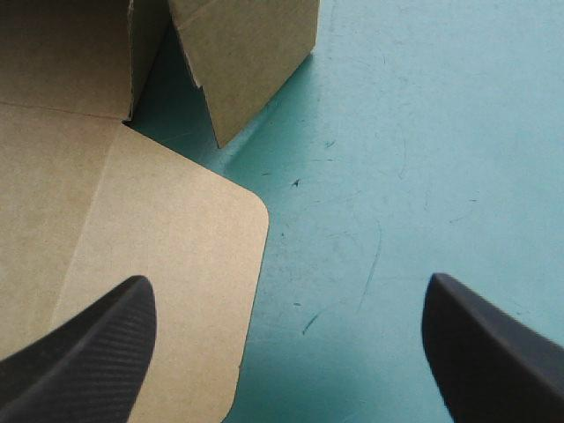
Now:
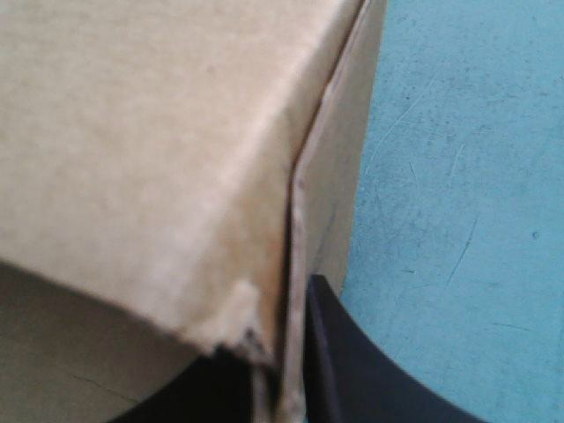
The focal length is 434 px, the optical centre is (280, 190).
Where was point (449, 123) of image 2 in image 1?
out of view
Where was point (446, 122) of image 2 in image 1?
out of view
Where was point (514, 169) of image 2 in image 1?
out of view
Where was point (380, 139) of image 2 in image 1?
out of view
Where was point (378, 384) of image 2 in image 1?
on the gripper
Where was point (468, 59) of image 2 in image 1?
out of view
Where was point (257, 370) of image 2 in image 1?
on the gripper
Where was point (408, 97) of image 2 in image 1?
out of view
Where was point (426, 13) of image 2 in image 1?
out of view
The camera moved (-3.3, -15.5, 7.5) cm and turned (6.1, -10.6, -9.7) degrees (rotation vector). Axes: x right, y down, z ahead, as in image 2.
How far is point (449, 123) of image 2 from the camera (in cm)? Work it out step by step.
In image 1: out of view, so can't triangulate
Depth by eye ≈ 28.5 cm
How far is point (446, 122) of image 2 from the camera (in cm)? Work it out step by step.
In image 1: out of view, so can't triangulate
Depth by eye ≈ 28.6 cm
